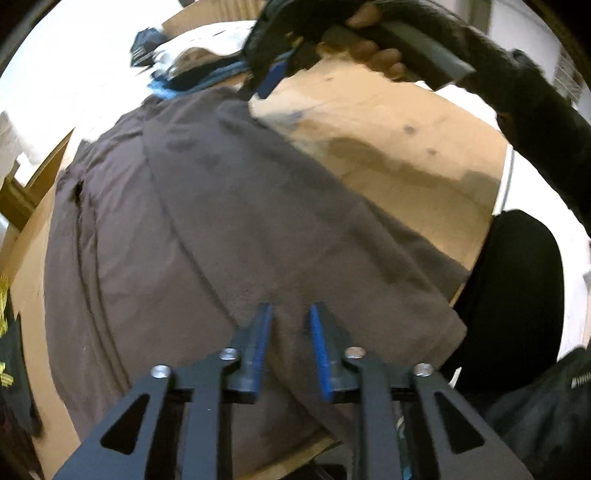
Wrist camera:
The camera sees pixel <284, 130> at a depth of 272 millimeters.
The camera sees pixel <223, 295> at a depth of 135 millimeters.
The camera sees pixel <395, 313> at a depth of 119 millimeters.
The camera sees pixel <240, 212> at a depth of 165 millimeters.
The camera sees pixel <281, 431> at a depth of 95 millimeters.
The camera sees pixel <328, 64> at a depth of 419 millimeters.
